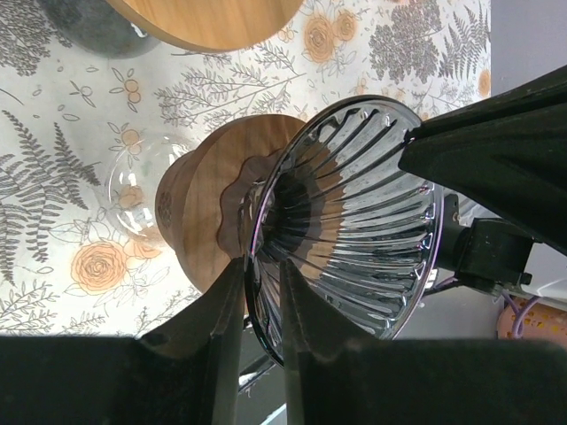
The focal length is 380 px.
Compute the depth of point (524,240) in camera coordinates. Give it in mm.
Somewhere near 427 millimetres.

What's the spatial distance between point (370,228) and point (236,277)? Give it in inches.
I get 4.1 inches.

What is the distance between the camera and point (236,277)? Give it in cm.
I'd estimate 11.8 centimetres.

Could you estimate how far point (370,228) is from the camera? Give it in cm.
Roughly 20.2 centimetres from the viewpoint.

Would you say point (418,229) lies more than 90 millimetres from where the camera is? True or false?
true

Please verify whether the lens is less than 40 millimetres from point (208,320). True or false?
false

